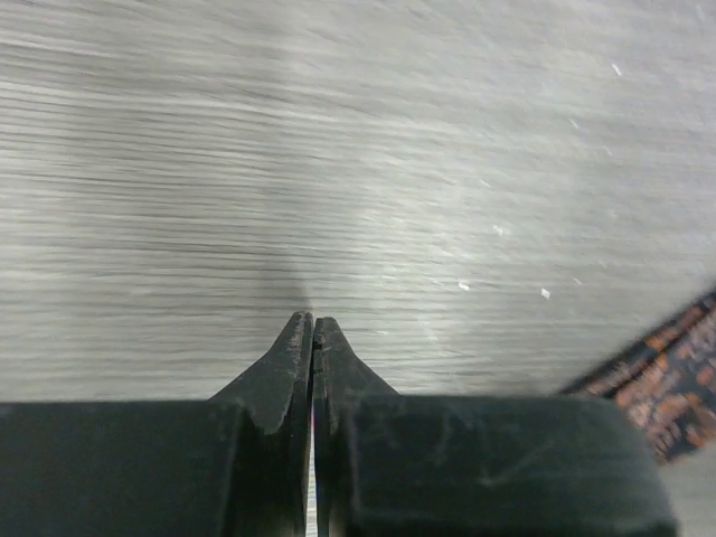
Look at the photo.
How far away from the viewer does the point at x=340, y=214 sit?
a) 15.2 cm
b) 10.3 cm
a
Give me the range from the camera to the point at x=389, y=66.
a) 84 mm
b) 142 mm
b
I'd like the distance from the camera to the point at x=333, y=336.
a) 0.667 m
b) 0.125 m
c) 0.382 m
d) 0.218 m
b
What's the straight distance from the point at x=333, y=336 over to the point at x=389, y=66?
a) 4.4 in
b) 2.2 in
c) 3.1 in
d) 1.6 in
c
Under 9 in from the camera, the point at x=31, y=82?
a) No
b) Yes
b
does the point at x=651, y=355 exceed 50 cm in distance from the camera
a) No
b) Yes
a
